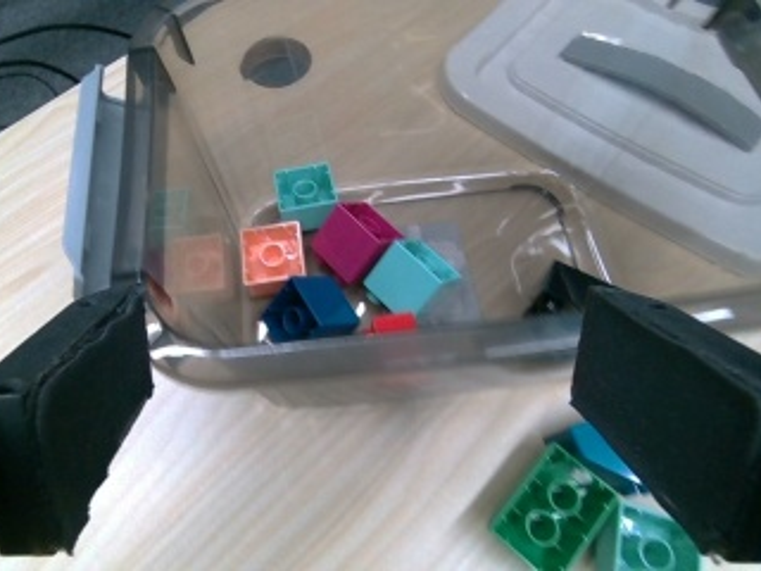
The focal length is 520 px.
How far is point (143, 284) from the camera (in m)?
0.148
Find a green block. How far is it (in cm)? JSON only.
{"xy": [548, 522], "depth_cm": 21.4}
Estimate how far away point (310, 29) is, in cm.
36.5
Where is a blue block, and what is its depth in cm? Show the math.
Location: (307, 315)
Edges: (264, 312), (349, 302)
Size in the image = √((349 − 264)² + (312 − 302)²) = 86 px
Real size ≈ 4.2 cm
Depth = focal length × real size / size in the image = 520 × 4.2 / 86 = 25.4 cm
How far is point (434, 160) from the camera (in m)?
0.317
